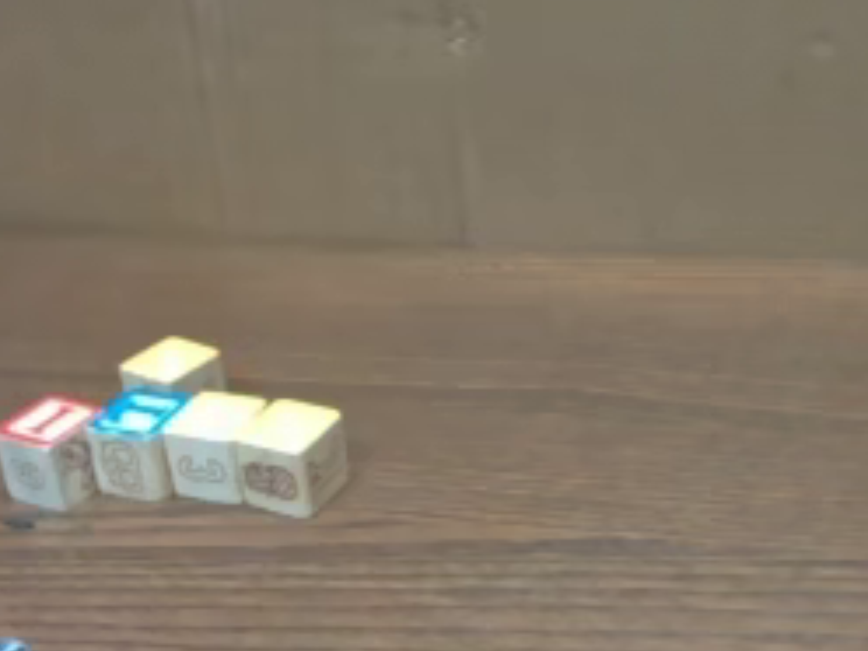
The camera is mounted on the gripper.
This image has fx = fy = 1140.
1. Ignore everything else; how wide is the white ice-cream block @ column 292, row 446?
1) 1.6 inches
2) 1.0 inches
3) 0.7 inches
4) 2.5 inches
1) 1.6 inches
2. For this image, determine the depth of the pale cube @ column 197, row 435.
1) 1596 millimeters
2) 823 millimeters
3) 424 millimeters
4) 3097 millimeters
3) 424 millimeters
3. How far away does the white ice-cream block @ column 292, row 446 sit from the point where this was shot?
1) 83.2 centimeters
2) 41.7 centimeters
2) 41.7 centimeters
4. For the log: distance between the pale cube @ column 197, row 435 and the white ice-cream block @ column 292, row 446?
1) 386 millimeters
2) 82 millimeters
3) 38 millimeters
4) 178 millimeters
3) 38 millimeters
